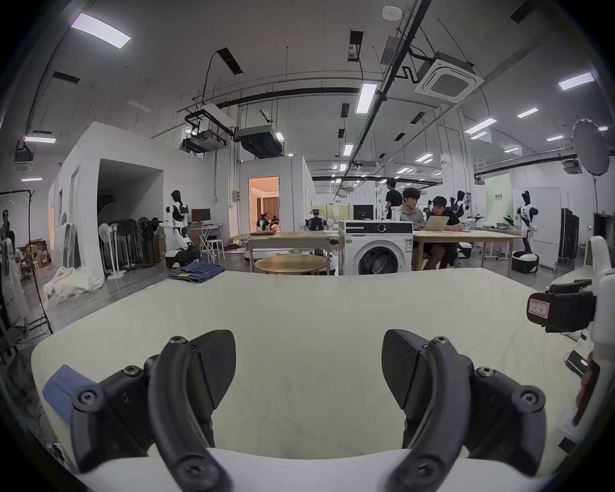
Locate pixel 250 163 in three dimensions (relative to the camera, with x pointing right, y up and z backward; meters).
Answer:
(-2.023, 2.943, -6.054)

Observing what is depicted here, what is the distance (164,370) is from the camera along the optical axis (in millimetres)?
58

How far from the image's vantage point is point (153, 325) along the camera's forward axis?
0.41 metres

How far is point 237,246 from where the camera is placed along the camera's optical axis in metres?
5.54

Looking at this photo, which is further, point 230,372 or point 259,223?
point 259,223

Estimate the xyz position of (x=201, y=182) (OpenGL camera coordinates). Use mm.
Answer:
(-3389, 2035, -5145)

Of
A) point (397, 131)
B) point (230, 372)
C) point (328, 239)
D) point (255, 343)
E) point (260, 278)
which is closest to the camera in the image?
point (230, 372)

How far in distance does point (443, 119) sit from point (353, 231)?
7.09 metres

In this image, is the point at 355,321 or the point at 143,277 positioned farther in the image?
the point at 143,277

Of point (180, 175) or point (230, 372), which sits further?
point (180, 175)

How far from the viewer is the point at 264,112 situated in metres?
5.55

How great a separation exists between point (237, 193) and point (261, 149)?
176.5cm

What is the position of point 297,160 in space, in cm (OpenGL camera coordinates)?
(-33.2, 297.6, -604.4)

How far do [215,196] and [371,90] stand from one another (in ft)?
17.68

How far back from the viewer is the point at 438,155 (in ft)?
18.59

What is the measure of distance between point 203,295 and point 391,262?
4.525 ft

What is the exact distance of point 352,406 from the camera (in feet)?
0.76

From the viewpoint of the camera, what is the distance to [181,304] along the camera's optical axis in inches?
22.66

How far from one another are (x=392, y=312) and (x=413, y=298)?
0.530 ft

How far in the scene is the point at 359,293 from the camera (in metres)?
0.73

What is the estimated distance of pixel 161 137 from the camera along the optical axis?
150.15 inches

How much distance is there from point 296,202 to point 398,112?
17.852 feet

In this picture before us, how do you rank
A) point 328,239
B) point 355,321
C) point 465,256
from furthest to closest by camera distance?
point 465,256 → point 328,239 → point 355,321
